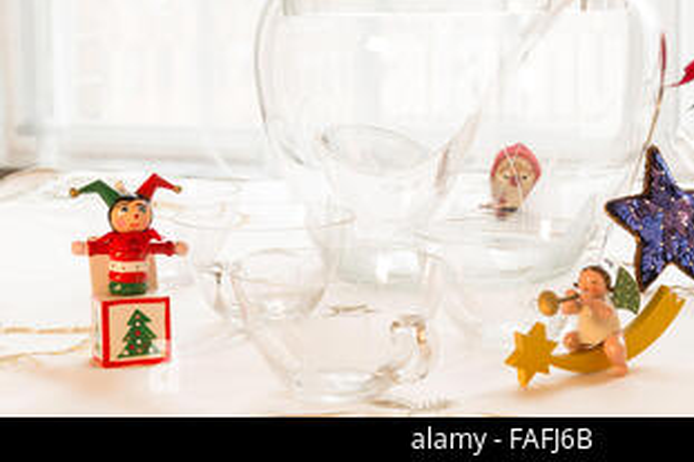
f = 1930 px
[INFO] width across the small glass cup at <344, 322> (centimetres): 9
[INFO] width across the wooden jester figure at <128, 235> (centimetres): 6
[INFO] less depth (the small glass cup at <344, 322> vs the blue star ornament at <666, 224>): small glass cup
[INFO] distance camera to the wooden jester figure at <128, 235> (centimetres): 100
